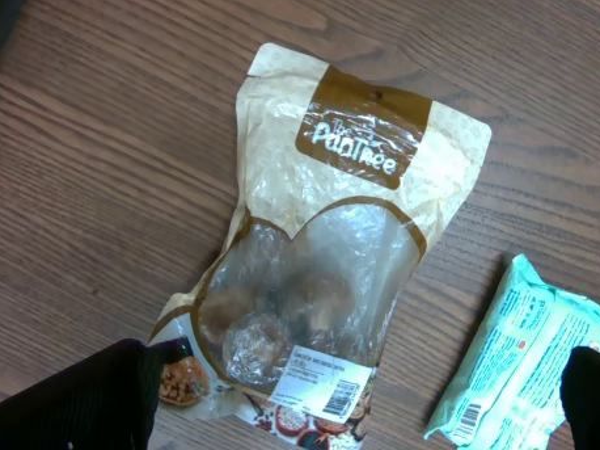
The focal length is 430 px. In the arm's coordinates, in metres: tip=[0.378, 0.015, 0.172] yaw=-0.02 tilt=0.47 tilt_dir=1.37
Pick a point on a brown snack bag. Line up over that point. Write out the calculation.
Brown snack bag: pixel (328, 240)
Where the gripper would land: (330, 275)
Offset right in the image ≈ -0.001 m
Offset up in the image ≈ 0.020 m
Image right, in the arm's axes = (cos(yaw), sin(yaw)) = (cos(-0.02), sin(-0.02)) = (1.000, -0.020)
Image up, in the arm's axes = (-sin(yaw), cos(yaw)) = (0.020, 1.000)
Move = offset right × image right + offset up × image up = -0.001 × (1.000, -0.020) + 0.020 × (0.020, 1.000) = (-0.001, 0.020) m
Target = tip + move = (0.378, 0.015) + (-0.001, 0.020) = (0.377, 0.035) m
Length of the move = √((-0.001)² + 0.020²) = 0.02002 m
Lined up to begin with (within 0.02 m)? 0.02002 ≥ 0.02, so no
